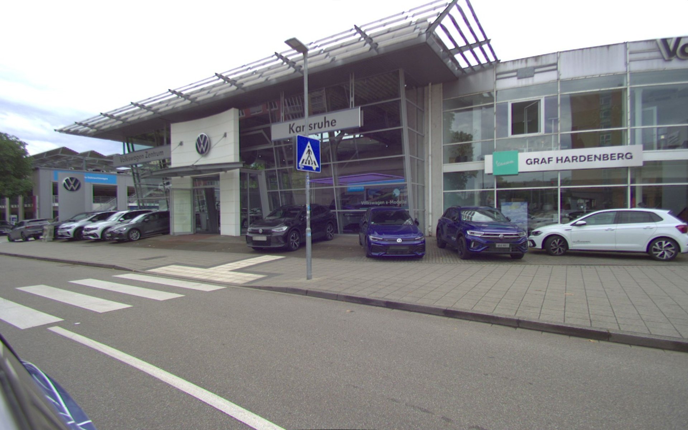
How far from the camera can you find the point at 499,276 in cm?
780

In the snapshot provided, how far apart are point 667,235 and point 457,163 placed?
7230 mm

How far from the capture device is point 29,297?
271 inches

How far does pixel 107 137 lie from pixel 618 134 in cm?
3025

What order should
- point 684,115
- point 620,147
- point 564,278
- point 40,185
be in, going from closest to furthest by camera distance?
point 564,278
point 620,147
point 684,115
point 40,185

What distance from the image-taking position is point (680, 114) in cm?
1601

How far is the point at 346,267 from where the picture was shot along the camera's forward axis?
9.39m

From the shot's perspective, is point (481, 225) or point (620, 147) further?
point (620, 147)

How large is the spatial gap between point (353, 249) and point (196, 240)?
898 centimetres

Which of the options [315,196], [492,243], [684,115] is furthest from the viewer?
[315,196]

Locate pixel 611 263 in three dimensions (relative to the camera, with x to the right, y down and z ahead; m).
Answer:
(7.01, 1.25, 9.19)

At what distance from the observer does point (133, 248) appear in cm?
1692

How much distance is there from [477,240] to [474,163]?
19.7 feet

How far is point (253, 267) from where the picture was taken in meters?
10.2

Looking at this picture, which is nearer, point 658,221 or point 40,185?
point 658,221

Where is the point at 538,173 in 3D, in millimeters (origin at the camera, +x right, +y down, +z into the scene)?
(8302, -1630, 14890)

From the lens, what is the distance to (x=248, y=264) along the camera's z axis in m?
10.6

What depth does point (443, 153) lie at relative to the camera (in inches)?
620

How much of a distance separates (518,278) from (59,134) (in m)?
30.1

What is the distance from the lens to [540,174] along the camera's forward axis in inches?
584

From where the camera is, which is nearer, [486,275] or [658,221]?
[486,275]

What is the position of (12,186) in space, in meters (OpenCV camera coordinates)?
(-33.73, -2.78, 36.89)

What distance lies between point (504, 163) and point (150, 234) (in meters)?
18.3
